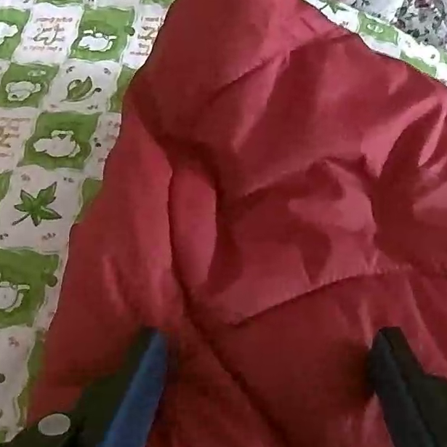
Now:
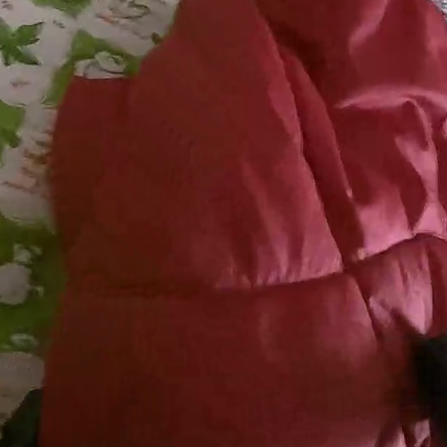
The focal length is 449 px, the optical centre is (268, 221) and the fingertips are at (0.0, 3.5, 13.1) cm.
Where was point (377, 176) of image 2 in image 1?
[264, 251]
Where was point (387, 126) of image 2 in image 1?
[282, 196]
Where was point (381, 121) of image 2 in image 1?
[273, 195]
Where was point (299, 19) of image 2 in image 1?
[196, 133]
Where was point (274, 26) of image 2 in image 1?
[175, 148]
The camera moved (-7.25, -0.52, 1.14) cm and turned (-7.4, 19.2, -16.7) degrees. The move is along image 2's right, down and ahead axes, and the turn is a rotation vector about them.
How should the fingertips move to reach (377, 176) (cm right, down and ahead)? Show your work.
Same point in image 1: (264, 251)
Lens distortion: small
With the camera's turn undone = (264, 251) rotated by (7.4, -19.2, 16.7) degrees = (109, 168)
Disparity in x = 109 − 377 = -268 px
Pixels from centre = 109 − 268 = -159 px
Depth = (focal length × move right − pixels from centre × move ahead) / disparity = (449 × (-7.25) − (-159) × 1.14) / (-268) = (-3255.25 − (-181.26)) / (-268) = -3073.99 / (-268) = 11.5 cm
Right of the camera = (x − centre x) × depth / focal length = (377 − 268) × 11.5 / 449 = 2.8 cm
Down from the camera = (y − centre y) × depth / focal length = (176 − 221) × 11.5 / 449 = -1.2 cm
Offset = (right, down, depth) − fingertips = (2.8, -1.2, 11.5) − (0.0, 3.5, 13.1) = (2.8, -4.7, -1.6) cm
Between the fingers? no
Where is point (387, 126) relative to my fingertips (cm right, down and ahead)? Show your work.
Same point in image 1: (282, 196)
Lens distortion: small
With the camera's turn undone = (282, 196) rotated by (7.4, -19.2, 16.7) degrees = (144, 118)
Disparity in x = 144 − 387 = -243 px
Pixels from centre = 144 − 268 = -124 px
Depth = (focal length × move right − pixels from centre × move ahead) / disparity = (449 × (-7.25) − (-124) × 1.14) / (-243) = (-3255.25 − (-141.36)) / (-243) = -3113.89 / (-243) = 12.8 cm
Right of the camera = (x − centre x) × depth / focal length = (387 − 268) × 12.8 / 449 = 3.4 cm
Down from the camera = (y − centre y) × depth / focal length = (126 − 221) × 12.8 / 449 = -2.7 cm
Offset = (right, down, depth) − fingertips = (3.4, -2.7, 12.8) − (0.0, 3.5, 13.1) = (3.4, -6.2, -0.3) cm
Between the fingers? no
